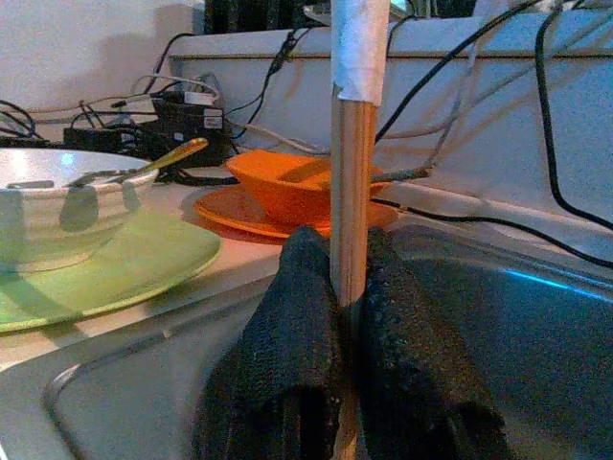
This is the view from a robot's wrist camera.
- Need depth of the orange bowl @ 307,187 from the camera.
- Estimated at 34.6 cm.
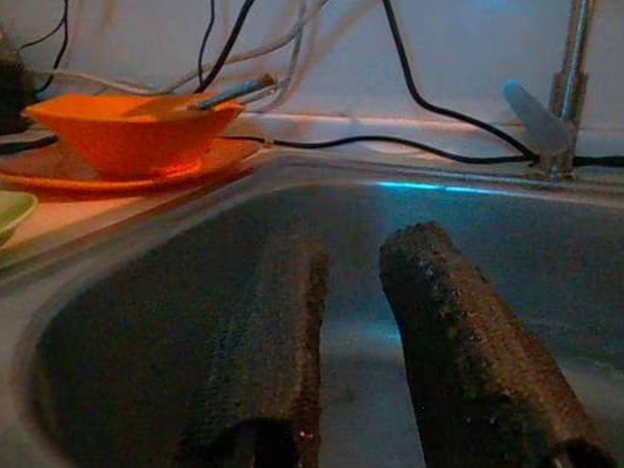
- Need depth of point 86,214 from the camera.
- Estimated at 32.0 cm.
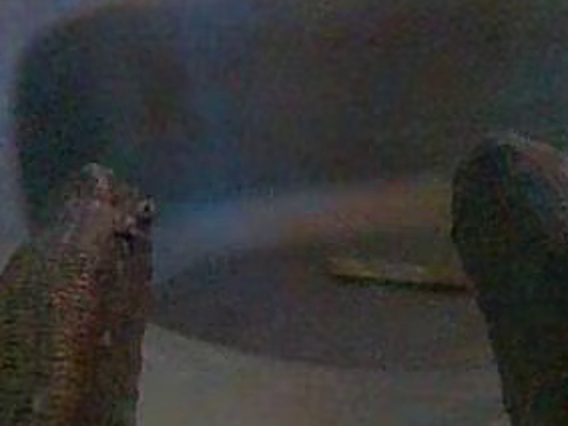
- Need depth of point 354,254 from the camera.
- Estimated at 51.1 cm.
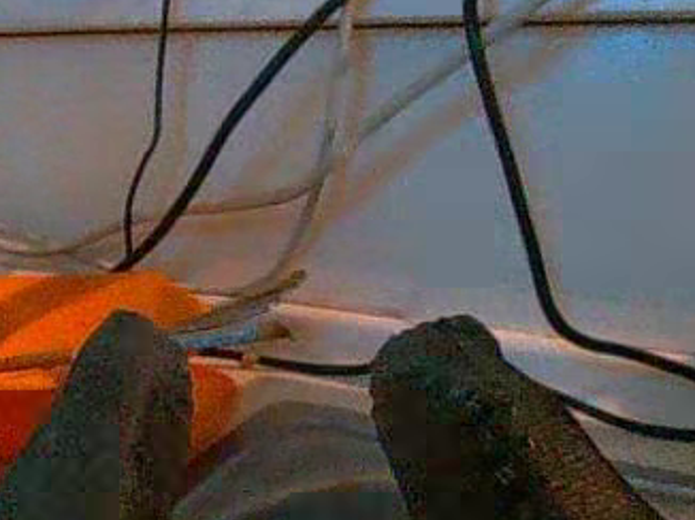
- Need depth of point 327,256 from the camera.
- Estimated at 48.9 cm.
